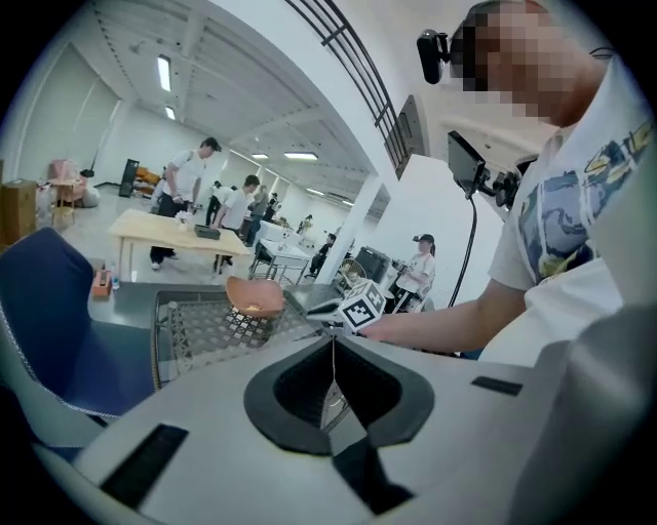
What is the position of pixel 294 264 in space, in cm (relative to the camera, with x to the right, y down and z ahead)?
(-54.0, 6.0, 223.8)

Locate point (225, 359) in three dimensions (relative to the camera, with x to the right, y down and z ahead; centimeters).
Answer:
(-29.6, 28.0, 34.1)

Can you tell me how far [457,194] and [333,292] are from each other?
3.123 metres

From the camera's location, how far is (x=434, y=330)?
0.273 meters

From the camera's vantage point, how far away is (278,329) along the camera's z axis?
1.849 ft

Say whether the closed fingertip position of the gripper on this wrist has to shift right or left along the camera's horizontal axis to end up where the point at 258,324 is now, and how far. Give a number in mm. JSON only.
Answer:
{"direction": "left", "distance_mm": 285}

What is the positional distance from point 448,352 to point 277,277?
2.703m

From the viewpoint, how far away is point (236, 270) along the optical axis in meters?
2.490

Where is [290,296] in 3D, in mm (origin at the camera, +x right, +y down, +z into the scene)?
(-223, 202, 819)

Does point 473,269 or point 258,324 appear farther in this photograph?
point 473,269

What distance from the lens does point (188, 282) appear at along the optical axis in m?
1.588

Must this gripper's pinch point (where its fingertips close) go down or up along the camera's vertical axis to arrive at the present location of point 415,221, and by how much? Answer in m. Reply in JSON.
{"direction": "up", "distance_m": 0.817}

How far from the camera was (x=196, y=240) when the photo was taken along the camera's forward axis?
1223mm

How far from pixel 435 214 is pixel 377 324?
125.03 inches

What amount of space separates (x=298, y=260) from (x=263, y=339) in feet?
5.941

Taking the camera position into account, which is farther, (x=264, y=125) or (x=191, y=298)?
(x=264, y=125)

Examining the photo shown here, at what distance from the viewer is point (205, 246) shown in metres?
1.235

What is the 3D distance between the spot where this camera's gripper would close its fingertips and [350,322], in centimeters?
23.2

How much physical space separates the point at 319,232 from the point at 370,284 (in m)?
4.534

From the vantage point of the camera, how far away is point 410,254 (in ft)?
9.267

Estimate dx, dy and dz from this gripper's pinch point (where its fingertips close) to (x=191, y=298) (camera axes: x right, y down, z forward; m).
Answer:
(-0.524, 0.091, 0.341)

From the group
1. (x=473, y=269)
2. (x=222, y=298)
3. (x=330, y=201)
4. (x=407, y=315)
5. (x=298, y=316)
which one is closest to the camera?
(x=407, y=315)

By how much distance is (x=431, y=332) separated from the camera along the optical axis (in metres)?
0.274

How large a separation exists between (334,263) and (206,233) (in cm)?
214.3

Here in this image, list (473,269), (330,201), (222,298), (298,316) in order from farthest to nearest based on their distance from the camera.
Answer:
(330,201)
(473,269)
(298,316)
(222,298)

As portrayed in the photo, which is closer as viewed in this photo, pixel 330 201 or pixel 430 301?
pixel 430 301

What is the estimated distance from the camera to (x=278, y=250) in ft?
6.552
